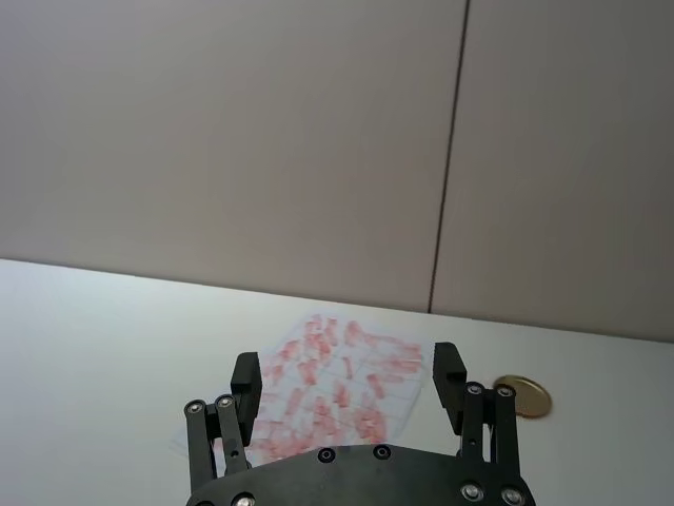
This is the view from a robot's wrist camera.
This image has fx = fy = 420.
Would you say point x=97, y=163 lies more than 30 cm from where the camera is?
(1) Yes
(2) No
(1) Yes
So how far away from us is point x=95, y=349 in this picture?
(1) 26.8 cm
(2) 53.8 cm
(2) 53.8 cm
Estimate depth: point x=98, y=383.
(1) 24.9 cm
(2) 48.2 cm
(2) 48.2 cm
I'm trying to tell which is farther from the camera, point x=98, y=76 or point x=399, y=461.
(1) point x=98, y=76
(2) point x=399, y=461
(1) point x=98, y=76
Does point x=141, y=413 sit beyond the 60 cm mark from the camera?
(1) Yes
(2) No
(2) No
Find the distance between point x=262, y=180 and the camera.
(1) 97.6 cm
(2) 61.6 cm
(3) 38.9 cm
(2) 61.6 cm
